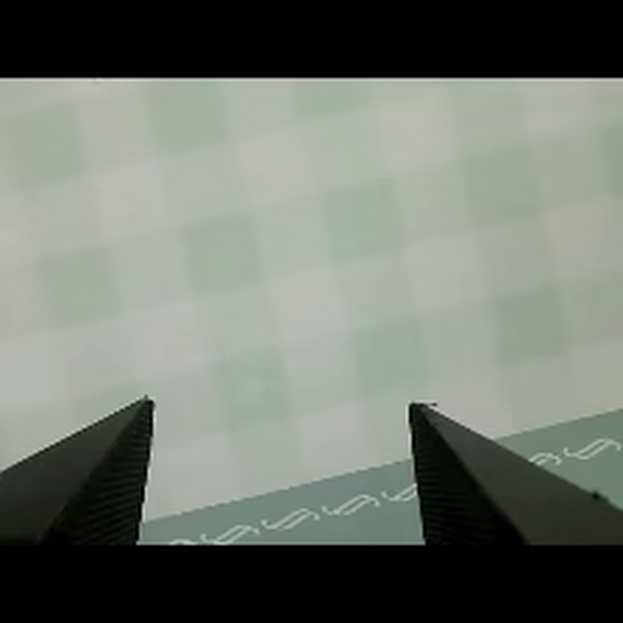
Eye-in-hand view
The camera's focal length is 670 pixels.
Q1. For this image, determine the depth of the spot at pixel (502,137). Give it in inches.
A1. Its depth is about 14.1 inches.

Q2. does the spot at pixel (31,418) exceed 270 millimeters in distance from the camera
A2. yep

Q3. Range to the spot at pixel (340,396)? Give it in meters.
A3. The camera is 0.368 meters from the spot at pixel (340,396).

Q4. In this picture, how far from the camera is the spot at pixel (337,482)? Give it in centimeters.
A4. Estimated at 37.2 centimeters.

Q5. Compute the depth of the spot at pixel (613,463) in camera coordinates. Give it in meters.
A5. 0.375 meters, roughly.

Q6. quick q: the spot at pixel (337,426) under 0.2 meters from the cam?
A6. nope

